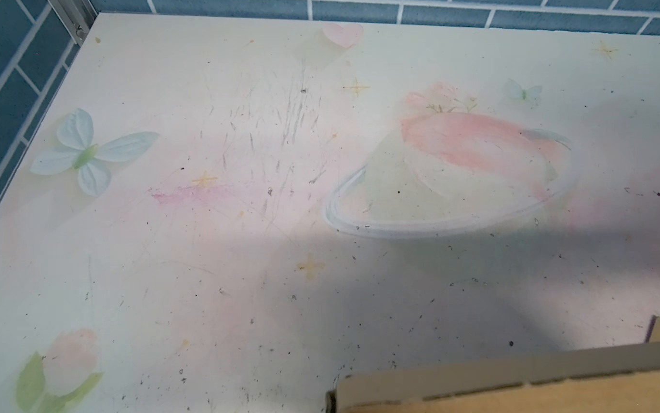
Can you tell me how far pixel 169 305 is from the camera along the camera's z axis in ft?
0.868

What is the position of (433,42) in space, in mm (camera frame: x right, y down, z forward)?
(135, -192, 453)

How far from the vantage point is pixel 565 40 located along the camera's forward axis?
455 mm

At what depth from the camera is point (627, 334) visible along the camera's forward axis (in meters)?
0.243

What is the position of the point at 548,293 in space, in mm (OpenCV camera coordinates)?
(189, 71, 263)

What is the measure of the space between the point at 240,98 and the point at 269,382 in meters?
0.294

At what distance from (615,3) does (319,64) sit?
40.9 cm

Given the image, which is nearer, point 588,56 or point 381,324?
point 381,324

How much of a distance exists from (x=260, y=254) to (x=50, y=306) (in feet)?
0.567

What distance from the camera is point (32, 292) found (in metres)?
0.275

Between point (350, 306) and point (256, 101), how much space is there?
0.251m

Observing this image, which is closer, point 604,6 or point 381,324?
point 381,324

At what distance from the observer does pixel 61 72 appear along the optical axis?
49.6 centimetres

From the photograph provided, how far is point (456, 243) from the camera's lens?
292 millimetres

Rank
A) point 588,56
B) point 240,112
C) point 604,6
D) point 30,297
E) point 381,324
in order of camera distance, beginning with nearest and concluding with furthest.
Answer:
point 381,324 < point 30,297 < point 240,112 < point 588,56 < point 604,6

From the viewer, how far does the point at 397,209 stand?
1.027 ft

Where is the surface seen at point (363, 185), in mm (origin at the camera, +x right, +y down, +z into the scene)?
(33, -16, 329)

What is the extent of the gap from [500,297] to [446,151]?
0.508 feet

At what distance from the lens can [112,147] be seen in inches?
14.18

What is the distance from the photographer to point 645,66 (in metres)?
0.426

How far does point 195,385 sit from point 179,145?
0.229m

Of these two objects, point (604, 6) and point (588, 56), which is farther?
point (604, 6)

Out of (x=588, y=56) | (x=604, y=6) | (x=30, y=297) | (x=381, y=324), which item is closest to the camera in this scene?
(x=381, y=324)
